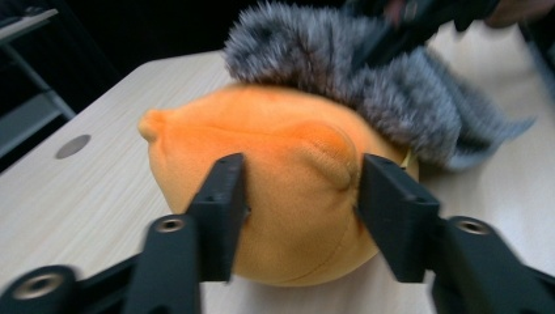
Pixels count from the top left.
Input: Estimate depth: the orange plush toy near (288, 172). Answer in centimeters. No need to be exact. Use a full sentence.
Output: In this image, the depth of the orange plush toy near (288, 172) is roughly 9 centimeters.
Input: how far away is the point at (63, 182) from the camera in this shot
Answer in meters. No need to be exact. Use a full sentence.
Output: The point at (63, 182) sits 0.33 meters from the camera.
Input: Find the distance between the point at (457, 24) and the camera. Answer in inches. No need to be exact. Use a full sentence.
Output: The estimated depth of the point at (457, 24) from the camera is 5 inches.
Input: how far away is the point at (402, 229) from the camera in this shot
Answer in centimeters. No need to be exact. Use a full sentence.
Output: Measured from the camera, the point at (402, 229) is 7 centimeters away.
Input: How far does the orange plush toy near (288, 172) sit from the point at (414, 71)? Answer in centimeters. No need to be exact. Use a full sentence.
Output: The estimated distance from the orange plush toy near (288, 172) to the point at (414, 71) is 8 centimeters.
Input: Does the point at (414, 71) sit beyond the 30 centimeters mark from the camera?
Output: no
